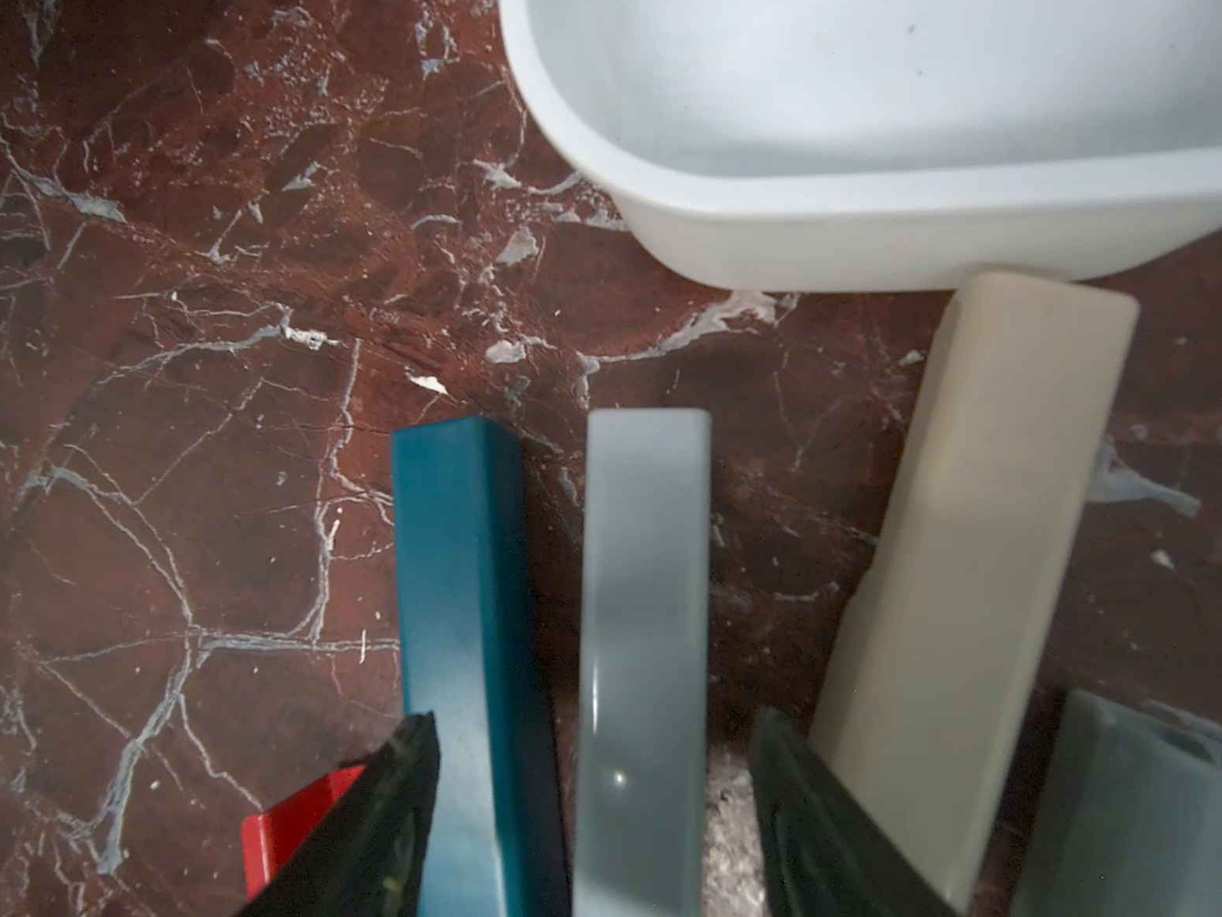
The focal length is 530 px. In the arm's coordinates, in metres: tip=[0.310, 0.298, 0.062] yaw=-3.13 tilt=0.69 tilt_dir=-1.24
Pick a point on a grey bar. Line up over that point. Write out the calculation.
Grey bar: pixel (644, 613)
Where the gripper would land: (612, 718)
Error right in the image ~ 0.007 m
Error up in the image ~ 0.020 m
Image right, in the arm's axes = (cos(yaw), sin(yaw)) = (cos(-3.13), sin(-3.13)) = (-1.000, -0.012)
Image up, in the arm's axes = (-sin(yaw), cos(yaw)) = (0.012, -1.000)
Move = error right * image right + error up * image up = 0.007 * (-1.000, -0.012) + 0.020 * (0.012, -1.000) = (-0.007, -0.020) m
Target = tip + move = (0.310, 0.298) + (-0.007, -0.020) = (0.303, 0.278) m
Length of the move = sqrt((-0.007)**2 + (-0.020)**2) = 0.021 m
Already lined up (within 0.02 m)? 0.021 >= 0.02, so no
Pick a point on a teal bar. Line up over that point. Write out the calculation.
Teal bar: pixel (461, 587)
Where the gripper would land: (612, 718)
Error right in the image ~ -0.037 m
Error up in the image ~ 0.023 m
Image right, in the arm's axes = (cos(yaw), sin(yaw)) = (cos(-3.13), sin(-3.13)) = (-1.000, -0.012)
Image up, in the arm's axes = (-sin(yaw), cos(yaw)) = (0.012, -1.000)
Move = error right * image right + error up * image up = -0.037 * (-1.000, -0.012) + 0.023 * (0.012, -1.000) = (0.037, -0.023) m
Target = tip + move = (0.310, 0.298) + (0.037, -0.023) = (0.347, 0.275) m
Length of the move = sqrt(0.037**2 + (-0.023)**2) = 0.044 m
Already lined up (within 0.02 m)? 0.044 >= 0.02, so no
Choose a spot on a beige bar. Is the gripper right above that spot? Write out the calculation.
Beige bar: pixel (991, 548)
Where the gripper would land: (612, 718)
Error right in the image ~ 0.070 m
Error up in the image ~ 0.032 m
Image right, in the arm's axes = (cos(yaw), sin(yaw)) = (cos(-3.13), sin(-3.13)) = (-1.000, -0.012)
Image up, in the arm's axes = (-sin(yaw), cos(yaw)) = (0.012, -1.000)
Move = error right * image right + error up * image up = 0.070 * (-1.000, -0.012) + 0.032 * (0.012, -1.000) = (-0.070, -0.033) m
Target = tip + move = (0.310, 0.298) + (-0.070, -0.033) = (0.240, 0.265) m
Length of the move = sqrt((-0.070)**2 + (-0.033)**2) = 0.077 m
Lined up (within 0.02 m)? 0.077 >= 0.02, so no
